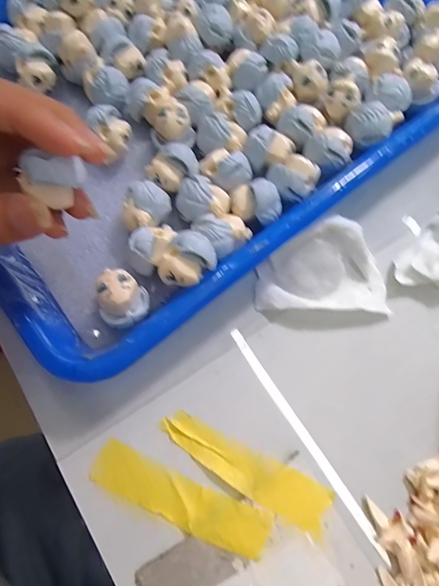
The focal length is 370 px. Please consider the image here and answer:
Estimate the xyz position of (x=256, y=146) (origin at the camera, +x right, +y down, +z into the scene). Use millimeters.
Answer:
(20, -80, 203)

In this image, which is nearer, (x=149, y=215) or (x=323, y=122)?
(x=149, y=215)

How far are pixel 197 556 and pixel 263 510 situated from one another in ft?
0.114

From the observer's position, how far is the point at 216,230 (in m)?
0.183

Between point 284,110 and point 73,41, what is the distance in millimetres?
127

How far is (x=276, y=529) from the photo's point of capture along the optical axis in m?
0.167

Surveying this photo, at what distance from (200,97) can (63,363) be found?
15.9cm

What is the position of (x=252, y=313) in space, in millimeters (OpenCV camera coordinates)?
(17, 11, 202)

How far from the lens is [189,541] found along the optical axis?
0.541 ft

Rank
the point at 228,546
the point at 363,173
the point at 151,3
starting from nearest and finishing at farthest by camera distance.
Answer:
the point at 228,546, the point at 363,173, the point at 151,3

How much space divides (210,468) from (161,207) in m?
0.131

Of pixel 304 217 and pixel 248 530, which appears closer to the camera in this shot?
pixel 248 530

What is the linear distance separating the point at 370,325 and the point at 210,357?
0.290 ft

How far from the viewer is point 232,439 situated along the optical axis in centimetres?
18.1

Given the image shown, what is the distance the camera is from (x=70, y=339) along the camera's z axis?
0.178 m

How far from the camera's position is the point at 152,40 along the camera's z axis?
22.7 centimetres

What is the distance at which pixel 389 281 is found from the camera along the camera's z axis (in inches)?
8.30

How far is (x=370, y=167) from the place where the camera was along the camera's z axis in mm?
203

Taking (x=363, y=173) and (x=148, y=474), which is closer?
(x=148, y=474)

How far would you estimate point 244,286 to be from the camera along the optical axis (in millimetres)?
205

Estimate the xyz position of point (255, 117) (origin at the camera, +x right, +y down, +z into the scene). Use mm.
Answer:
(20, -100, 212)

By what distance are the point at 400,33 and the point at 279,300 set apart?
0.188m

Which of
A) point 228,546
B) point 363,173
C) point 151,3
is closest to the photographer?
point 228,546
